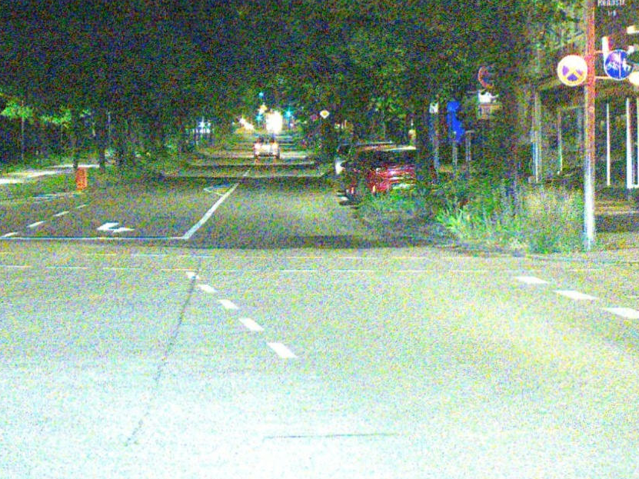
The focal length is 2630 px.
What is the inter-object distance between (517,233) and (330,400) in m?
24.0

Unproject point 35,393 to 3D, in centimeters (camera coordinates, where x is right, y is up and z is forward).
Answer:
(-171, -92, 1588)

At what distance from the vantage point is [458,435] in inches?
546

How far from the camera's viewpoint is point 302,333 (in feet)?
71.2

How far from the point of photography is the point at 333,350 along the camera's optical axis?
782 inches

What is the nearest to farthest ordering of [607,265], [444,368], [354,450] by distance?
[354,450]
[444,368]
[607,265]

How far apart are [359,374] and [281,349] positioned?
2.19 meters

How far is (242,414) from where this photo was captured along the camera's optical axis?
14.8 metres

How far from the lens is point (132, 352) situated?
19.3 m

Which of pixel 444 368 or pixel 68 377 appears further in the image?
pixel 444 368

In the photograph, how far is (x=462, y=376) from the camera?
691 inches

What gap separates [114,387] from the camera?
53.8ft

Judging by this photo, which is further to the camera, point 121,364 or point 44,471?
point 121,364

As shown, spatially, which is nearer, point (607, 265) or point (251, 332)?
point (251, 332)

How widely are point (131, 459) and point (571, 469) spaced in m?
2.07

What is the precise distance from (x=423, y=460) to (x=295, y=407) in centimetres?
260

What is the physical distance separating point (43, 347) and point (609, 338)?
4663 millimetres

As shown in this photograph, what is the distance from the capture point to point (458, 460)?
12742 mm

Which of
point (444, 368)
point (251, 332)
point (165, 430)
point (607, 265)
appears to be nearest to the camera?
point (165, 430)

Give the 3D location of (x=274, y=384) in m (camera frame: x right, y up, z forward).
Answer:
(-0.29, -0.91, 16.73)

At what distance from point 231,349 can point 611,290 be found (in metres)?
9.21

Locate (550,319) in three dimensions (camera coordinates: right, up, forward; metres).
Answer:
(2.04, -0.70, 23.36)

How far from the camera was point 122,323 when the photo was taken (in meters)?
22.6
